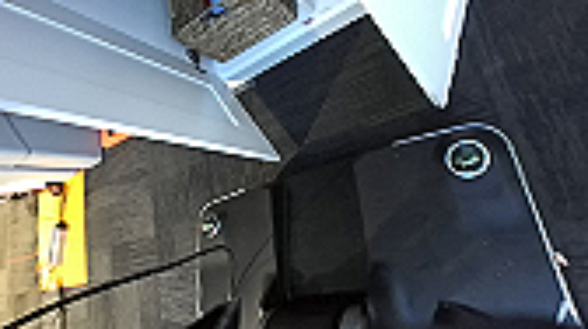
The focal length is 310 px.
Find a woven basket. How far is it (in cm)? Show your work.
Pixel: (232, 22)
Endpoints: (173, 31), (278, 31)
Apparent size = 278 − 173 = 105 px
Real size ≈ 29.6 cm
Distance = focal length × real size / apparent size = 310 × 29.6 / 105 = 87.4 cm
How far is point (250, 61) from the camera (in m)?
0.99
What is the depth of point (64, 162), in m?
1.44
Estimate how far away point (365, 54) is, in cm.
84.2
